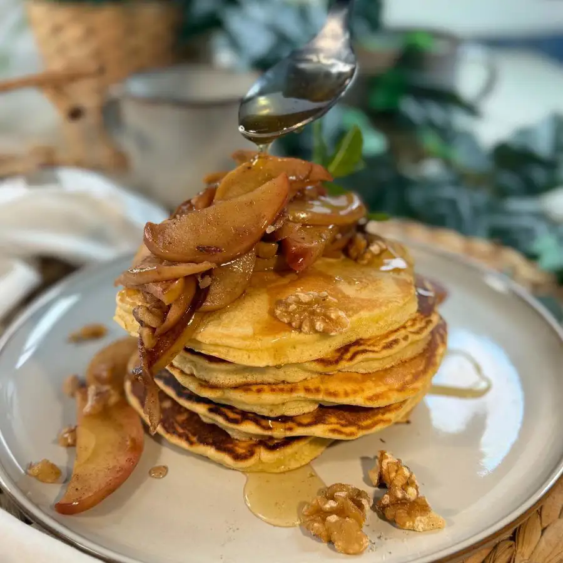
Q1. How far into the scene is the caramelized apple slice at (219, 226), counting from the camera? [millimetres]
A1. Its depth is about 301 millimetres.

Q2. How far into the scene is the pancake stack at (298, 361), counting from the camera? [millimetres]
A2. Its depth is about 295 millimetres.

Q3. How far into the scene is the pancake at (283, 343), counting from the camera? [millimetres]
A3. Its depth is about 293 millimetres.

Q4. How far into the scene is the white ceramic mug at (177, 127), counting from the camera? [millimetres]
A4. Its depth is about 498 millimetres.

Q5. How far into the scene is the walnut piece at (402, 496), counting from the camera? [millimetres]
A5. Its depth is about 291 millimetres.

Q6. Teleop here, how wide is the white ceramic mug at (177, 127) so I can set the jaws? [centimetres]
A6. 8 centimetres wide.

